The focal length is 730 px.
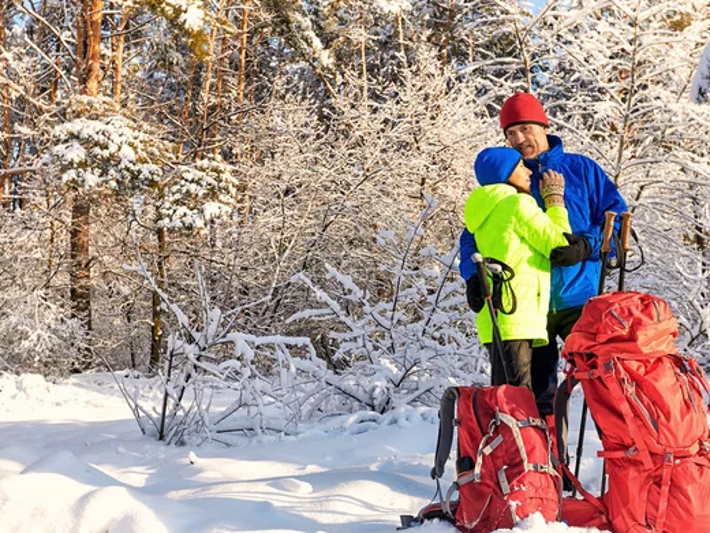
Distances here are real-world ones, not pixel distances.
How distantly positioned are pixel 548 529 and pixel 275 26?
15953 millimetres

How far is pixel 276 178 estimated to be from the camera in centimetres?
1168

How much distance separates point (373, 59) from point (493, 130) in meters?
12.8

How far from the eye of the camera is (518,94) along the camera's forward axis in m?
3.15

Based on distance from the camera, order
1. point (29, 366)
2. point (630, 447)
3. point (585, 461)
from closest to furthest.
point (630, 447) → point (585, 461) → point (29, 366)

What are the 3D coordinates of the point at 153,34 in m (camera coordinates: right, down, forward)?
(-4.38, -5.03, 15.91)

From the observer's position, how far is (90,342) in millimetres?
11797

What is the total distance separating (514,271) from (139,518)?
1679 mm

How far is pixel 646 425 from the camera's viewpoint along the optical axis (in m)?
2.50

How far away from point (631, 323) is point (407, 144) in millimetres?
9521

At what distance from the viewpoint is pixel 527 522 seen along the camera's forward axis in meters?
2.49

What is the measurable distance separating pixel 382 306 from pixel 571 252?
2943 mm

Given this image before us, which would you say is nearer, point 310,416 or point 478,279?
point 478,279

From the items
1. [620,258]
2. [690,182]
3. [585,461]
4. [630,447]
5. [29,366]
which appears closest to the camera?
[630,447]

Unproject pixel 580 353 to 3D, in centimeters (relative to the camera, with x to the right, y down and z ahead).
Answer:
(83, 32, 269)

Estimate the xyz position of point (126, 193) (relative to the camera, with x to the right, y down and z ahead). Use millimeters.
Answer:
(-3177, -1015, 10176)

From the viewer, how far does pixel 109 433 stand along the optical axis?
5202 millimetres

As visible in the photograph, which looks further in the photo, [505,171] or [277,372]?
[277,372]

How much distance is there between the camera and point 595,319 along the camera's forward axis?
2630 mm

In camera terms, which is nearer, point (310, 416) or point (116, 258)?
point (310, 416)

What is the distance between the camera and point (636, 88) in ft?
21.2

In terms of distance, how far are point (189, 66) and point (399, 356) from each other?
1493cm

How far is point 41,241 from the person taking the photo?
1171cm
